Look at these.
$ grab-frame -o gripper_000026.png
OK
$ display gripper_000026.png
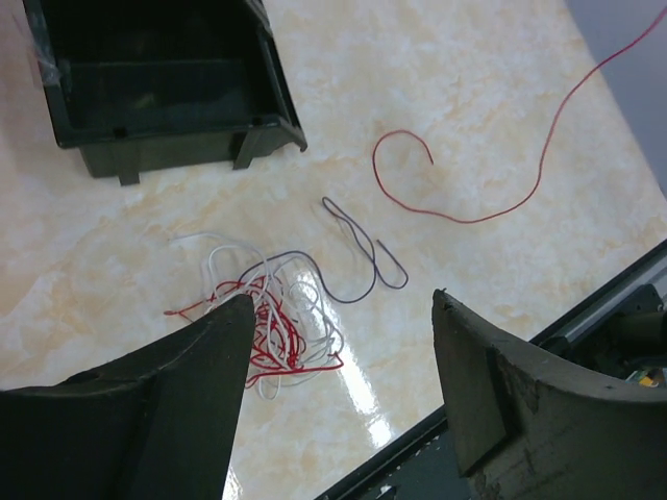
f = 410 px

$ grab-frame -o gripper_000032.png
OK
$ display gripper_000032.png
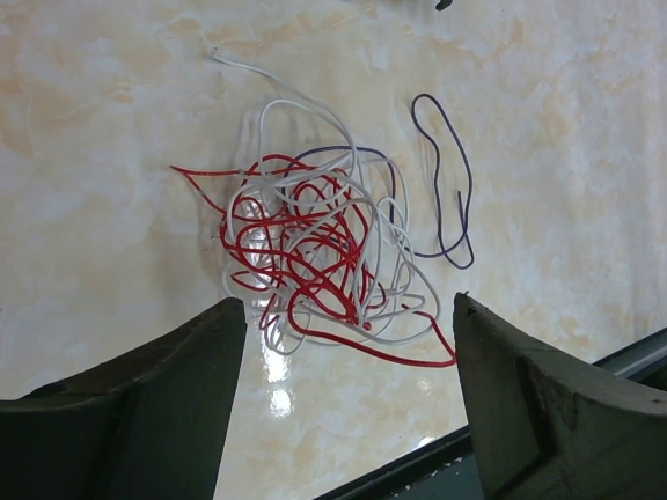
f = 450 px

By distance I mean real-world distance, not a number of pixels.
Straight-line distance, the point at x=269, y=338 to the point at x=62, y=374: 92 millimeters.
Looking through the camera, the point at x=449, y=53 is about 294 millimeters away.
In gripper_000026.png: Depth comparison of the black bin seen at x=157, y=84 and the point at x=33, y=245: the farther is the black bin seen at x=157, y=84.
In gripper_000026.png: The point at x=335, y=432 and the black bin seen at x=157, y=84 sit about 332 millimeters from each other.
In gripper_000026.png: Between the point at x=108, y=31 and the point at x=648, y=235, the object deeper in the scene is the point at x=648, y=235.
